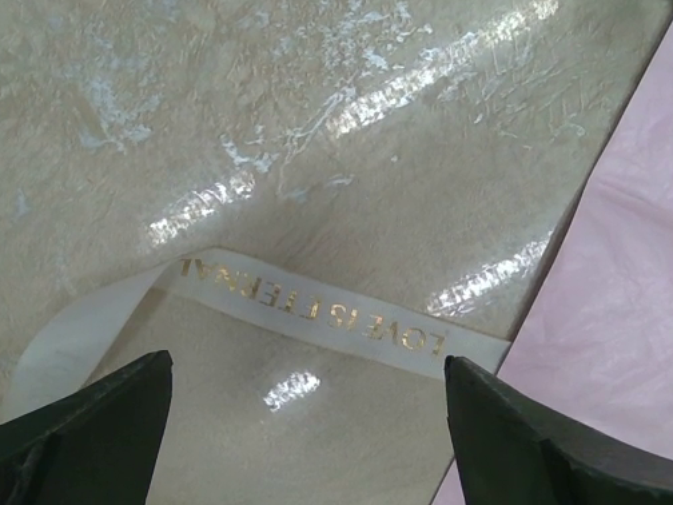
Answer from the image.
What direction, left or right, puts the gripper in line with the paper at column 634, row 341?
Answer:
right
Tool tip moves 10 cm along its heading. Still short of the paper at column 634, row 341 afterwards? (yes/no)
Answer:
no
